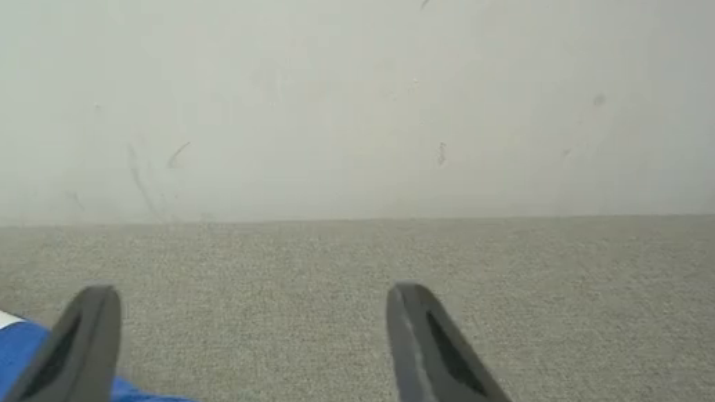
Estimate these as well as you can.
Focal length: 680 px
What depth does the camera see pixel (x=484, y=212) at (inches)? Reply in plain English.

The z-distance from the camera to pixel (x=484, y=212) is 24.8in.

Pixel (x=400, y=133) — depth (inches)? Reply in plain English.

The depth of pixel (x=400, y=133) is 22.9in.

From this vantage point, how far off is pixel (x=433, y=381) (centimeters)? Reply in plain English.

Pixel (x=433, y=381) lies at roughly 8.5cm from the camera.

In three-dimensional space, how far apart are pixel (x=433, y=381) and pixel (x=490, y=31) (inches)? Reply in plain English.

The direct distance between pixel (x=433, y=381) and pixel (x=490, y=31) works out to 19.5in.

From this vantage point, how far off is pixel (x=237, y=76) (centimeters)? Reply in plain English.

The z-distance from the camera to pixel (x=237, y=76) is 53.9cm.

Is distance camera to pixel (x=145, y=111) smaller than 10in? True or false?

False

